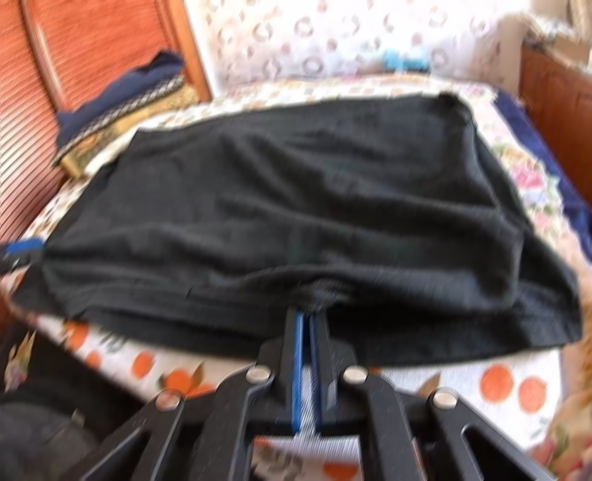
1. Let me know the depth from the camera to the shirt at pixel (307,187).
around 21.2 cm
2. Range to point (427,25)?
around 139.3 cm
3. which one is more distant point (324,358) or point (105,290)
point (105,290)
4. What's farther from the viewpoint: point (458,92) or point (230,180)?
point (458,92)
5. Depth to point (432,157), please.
around 20.8 cm
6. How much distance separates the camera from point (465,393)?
around 10.7 cm
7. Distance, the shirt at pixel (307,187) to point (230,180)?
around 6.8 cm
